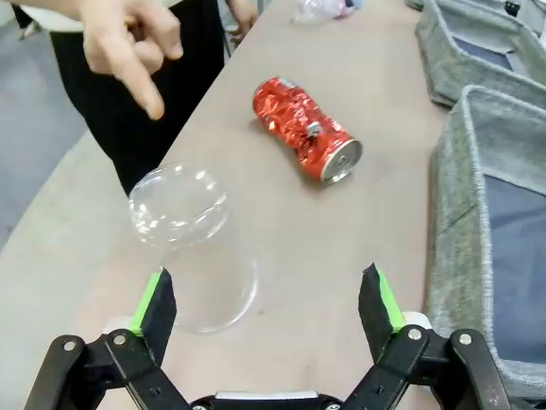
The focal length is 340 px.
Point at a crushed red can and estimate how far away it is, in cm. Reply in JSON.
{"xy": [329, 152], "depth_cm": 29.0}
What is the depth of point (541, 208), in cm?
28.3
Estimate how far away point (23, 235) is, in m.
1.42
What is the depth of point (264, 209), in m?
0.31
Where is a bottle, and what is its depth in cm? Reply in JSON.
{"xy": [332, 3], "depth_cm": 51.9}
